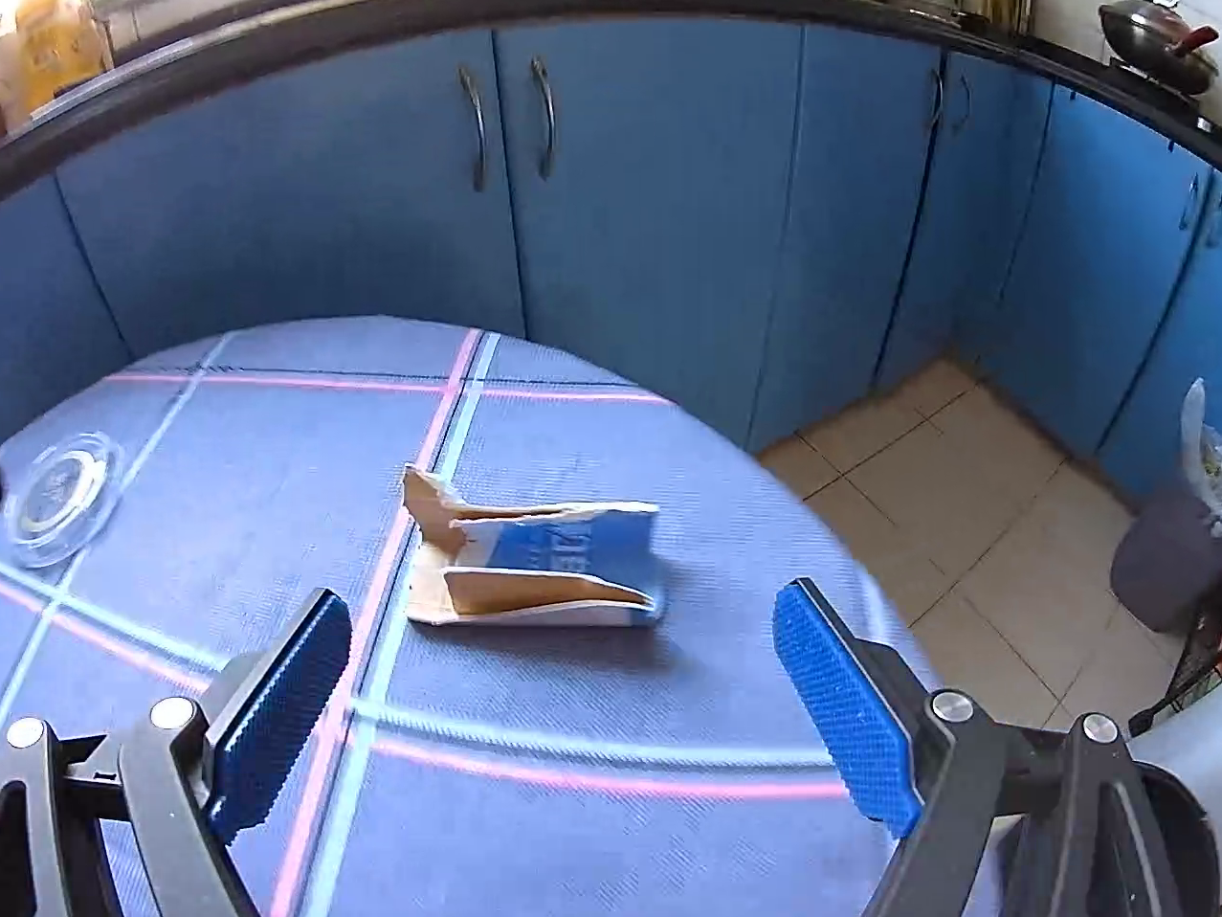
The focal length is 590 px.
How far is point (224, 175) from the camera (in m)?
0.369
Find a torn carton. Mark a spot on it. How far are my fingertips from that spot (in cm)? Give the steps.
Where the fingertips would meet: at (565, 590), depth ≈ 12.9 cm
Torn carton: at (463, 579), depth ≈ 17.3 cm
Ahead = object depth - fingertip depth = 17.3 - 12.9 = 4.4 cm
Right of the fingertips ≈ -3.0 cm
Down from the fingertips ≈ 0.9 cm
Distance = √(ahead² + right² + down²) = √(4.4² + (-3.0)² + 0.9²) = 5.4 cm
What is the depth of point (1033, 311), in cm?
94.0
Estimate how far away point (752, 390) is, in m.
0.879
